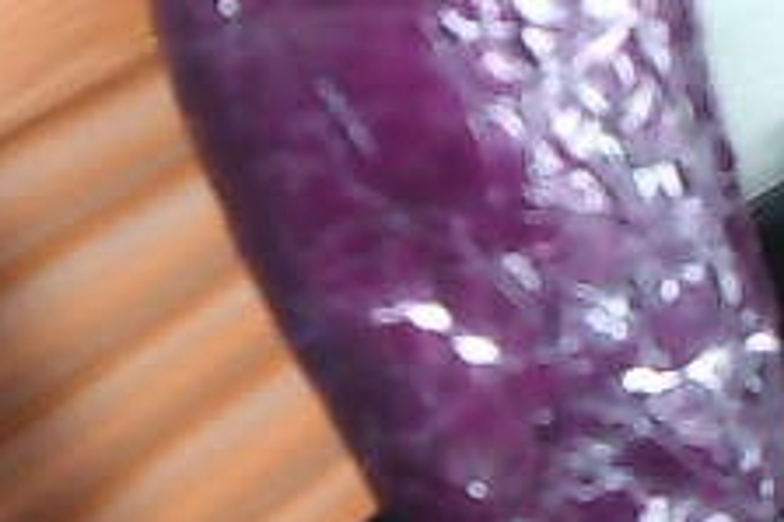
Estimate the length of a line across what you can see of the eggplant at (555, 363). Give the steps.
Actual size ≈ 3.1 cm
Edges: (344, 443), (766, 284)
Size in pixels = √((766 - 344)² + (443 - 284)²) = 451 px
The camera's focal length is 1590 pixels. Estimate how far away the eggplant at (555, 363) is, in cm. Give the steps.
Depth = focal length · actual size / size in pixels = 1590 · 3.1 / 451 = 10.9 cm
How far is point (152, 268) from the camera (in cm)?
31.5
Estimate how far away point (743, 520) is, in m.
0.113
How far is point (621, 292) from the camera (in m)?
0.103
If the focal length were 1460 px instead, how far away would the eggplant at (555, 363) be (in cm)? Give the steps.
Depth = focal length · actual size / size in pixels = 1460 · 3.1 / 451 = 10.0 cm
